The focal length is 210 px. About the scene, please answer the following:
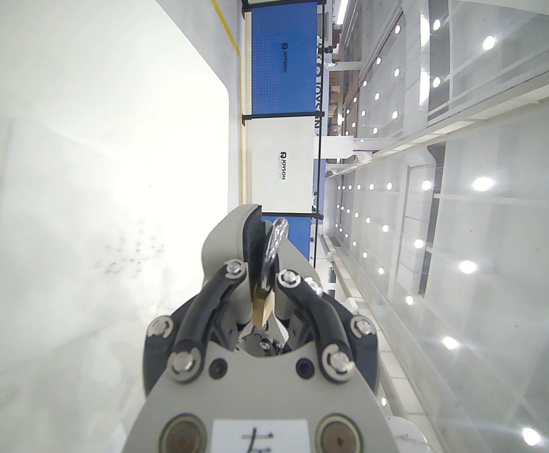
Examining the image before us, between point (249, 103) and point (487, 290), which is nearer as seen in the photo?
point (249, 103)

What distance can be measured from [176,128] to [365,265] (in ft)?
33.378

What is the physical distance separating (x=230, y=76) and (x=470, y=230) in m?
6.771

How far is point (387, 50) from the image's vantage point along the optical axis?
7269 mm

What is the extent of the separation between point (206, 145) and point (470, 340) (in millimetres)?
7547

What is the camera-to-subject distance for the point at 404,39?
6391mm

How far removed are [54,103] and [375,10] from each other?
38.216 feet

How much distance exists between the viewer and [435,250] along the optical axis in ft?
20.268

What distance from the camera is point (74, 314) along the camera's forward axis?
199mm

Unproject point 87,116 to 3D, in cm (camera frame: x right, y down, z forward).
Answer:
(-17.9, -11.0, 19.2)

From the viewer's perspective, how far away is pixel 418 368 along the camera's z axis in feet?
20.008

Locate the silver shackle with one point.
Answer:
(274,242)

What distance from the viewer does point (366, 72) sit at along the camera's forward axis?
826.5 centimetres

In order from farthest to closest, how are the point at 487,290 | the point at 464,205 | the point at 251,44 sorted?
the point at 464,205
the point at 487,290
the point at 251,44

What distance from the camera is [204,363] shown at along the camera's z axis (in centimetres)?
7.6

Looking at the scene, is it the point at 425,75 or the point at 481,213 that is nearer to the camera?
the point at 481,213

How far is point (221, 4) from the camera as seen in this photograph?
202.2cm

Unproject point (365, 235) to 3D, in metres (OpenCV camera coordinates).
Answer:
(4.528, 0.388, 9.328)
